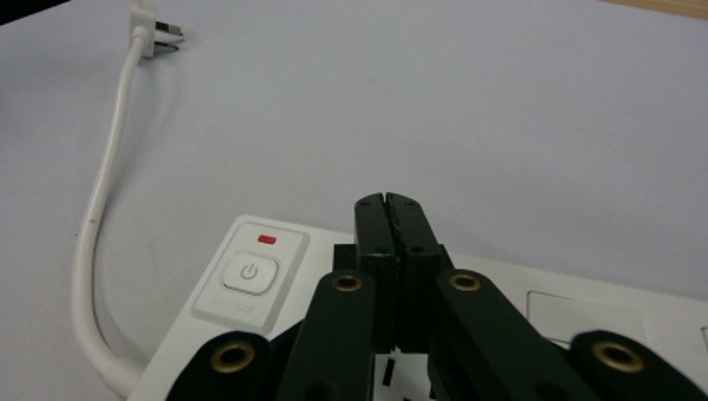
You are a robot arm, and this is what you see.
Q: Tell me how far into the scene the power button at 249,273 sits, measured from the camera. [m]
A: Its depth is about 0.121 m.
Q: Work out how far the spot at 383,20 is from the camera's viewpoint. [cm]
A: Roughly 28.4 cm from the viewpoint.
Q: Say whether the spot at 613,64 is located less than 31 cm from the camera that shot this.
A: Yep
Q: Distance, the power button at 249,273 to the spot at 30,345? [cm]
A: I'd say 9.9 cm.
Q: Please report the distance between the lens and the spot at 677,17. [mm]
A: The camera is 244 mm from the spot at 677,17.
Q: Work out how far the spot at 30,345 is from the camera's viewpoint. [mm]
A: I'd estimate 141 mm.
